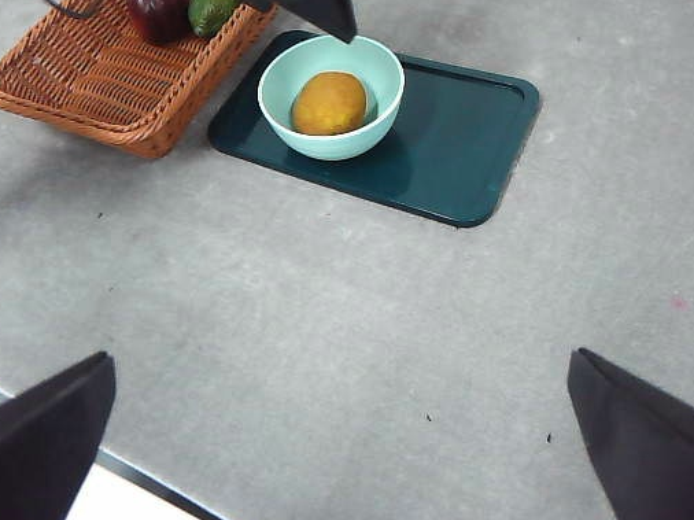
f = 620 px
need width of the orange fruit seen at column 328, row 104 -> 6.1 cm
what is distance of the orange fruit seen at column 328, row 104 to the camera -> 50.2 cm
